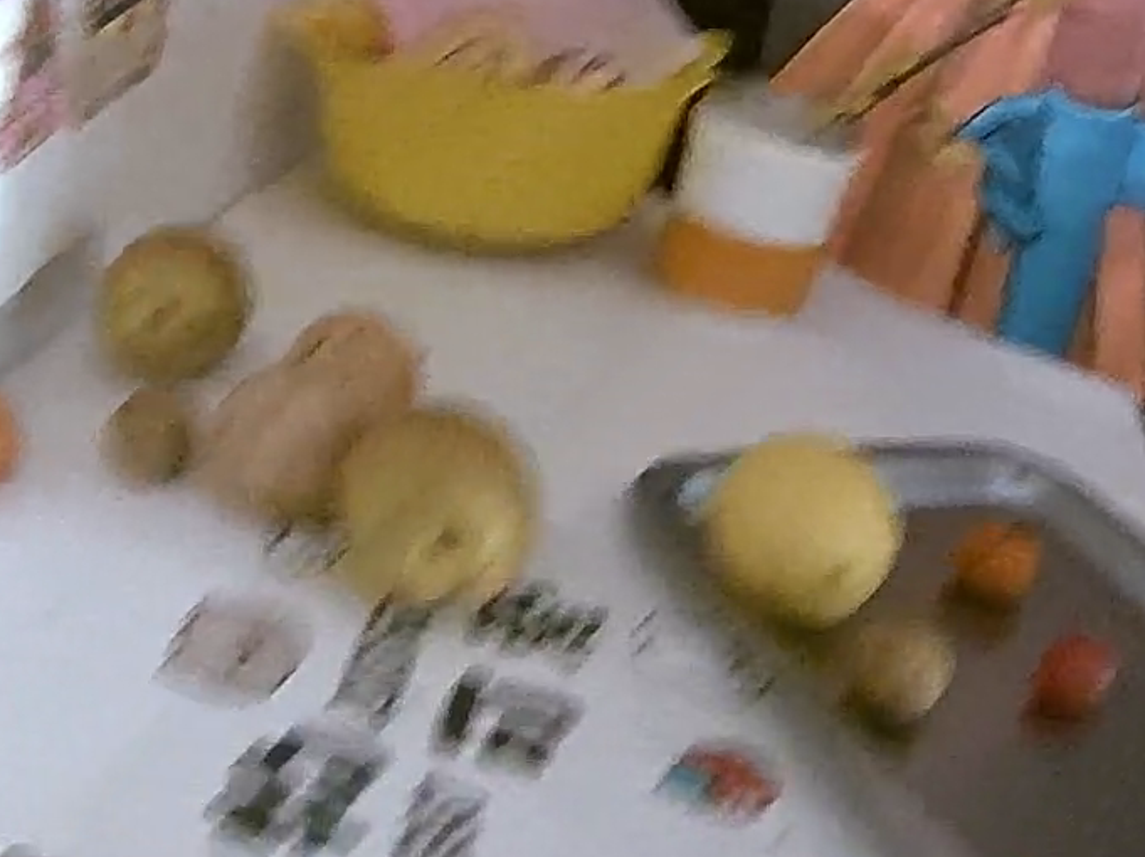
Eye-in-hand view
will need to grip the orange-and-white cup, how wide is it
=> I'd put it at 0.076 meters.
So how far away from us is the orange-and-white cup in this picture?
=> The depth is 0.547 meters.
